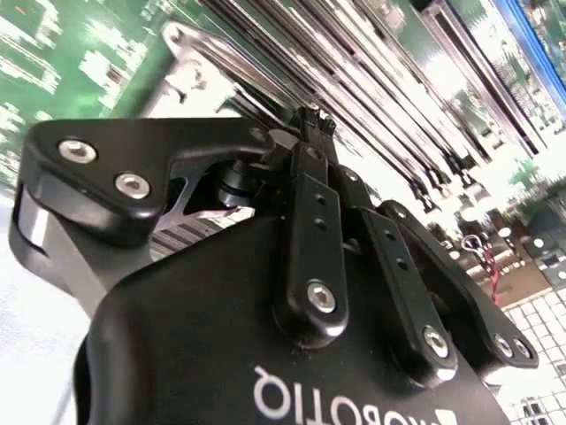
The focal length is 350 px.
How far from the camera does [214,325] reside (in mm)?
63

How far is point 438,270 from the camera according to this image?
11.0 cm

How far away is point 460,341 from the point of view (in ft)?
0.319

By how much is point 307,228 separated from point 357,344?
29 millimetres

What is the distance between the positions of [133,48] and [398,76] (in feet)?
0.336

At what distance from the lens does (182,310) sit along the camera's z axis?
62 mm

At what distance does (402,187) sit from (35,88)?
16.9 cm

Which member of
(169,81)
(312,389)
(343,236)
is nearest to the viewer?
(312,389)

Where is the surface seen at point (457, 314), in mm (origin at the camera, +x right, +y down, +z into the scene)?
(52, 30, 102)

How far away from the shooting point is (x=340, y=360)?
6.9 centimetres

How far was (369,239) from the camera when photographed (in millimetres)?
100

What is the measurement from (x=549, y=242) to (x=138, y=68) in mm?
220

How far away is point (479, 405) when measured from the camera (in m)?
0.079

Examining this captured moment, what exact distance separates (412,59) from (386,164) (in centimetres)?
4.8

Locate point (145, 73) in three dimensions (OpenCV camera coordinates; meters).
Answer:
(-0.053, -0.054, 0.137)

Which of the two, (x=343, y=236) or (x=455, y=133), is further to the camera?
(x=455, y=133)

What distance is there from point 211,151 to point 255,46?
5.2 centimetres

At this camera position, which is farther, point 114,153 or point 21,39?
point 21,39

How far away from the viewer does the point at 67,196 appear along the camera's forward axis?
7.1 cm

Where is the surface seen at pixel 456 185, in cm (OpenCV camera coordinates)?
(8.0, -1.2, 15.9)

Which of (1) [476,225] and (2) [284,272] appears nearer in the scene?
(2) [284,272]

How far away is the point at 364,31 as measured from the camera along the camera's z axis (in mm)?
126

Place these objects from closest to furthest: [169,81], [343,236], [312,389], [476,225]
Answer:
[312,389] < [343,236] < [169,81] < [476,225]
